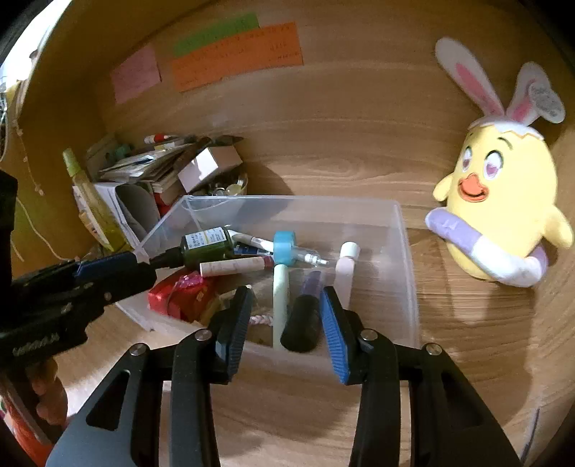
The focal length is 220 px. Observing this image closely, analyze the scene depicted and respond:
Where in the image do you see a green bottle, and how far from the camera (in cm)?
(205,245), 22.1 cm

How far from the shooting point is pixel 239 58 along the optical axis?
0.740 feet

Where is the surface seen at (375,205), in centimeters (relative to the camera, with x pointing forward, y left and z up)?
(20.5, -9.1, 3.3)

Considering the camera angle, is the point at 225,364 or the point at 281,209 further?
the point at 281,209

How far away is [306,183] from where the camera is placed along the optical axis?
13.22 inches

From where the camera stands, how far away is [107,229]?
0.958ft

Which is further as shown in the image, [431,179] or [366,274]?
[431,179]

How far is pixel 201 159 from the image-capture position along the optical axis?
0.904 ft

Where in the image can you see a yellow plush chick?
[503,216]

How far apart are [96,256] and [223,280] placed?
320 millimetres

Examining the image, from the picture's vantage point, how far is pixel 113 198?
241mm

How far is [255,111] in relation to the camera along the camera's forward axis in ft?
0.915

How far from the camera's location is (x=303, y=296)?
185 millimetres

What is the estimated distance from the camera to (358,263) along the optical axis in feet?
0.806

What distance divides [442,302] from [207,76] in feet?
1.384

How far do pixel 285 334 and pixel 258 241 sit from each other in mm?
126

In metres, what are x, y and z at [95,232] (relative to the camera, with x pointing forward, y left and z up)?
(0.306, 0.352, 0.012)

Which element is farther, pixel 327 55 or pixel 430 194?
pixel 430 194

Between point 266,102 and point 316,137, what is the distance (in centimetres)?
8.5
